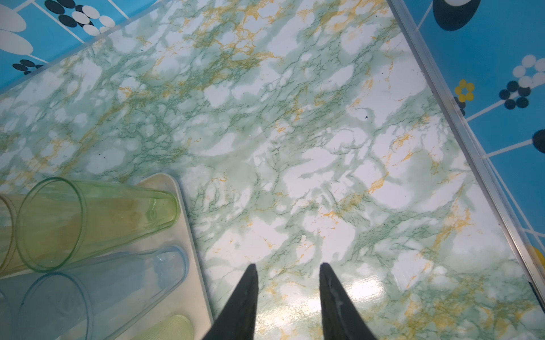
Is the tall green tumbler @ (78, 218) positioned less than 90 millimeters from the arm's fingertips? (Y/N)
N
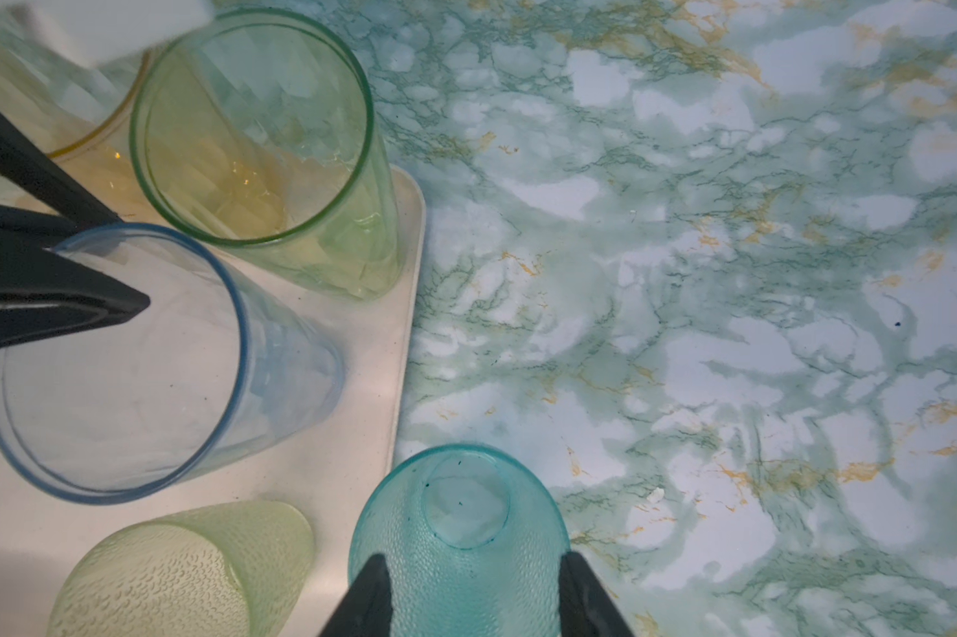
Is the tray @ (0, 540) positioned less than 600 millimeters from the arm's fingertips? (Y/N)
Y
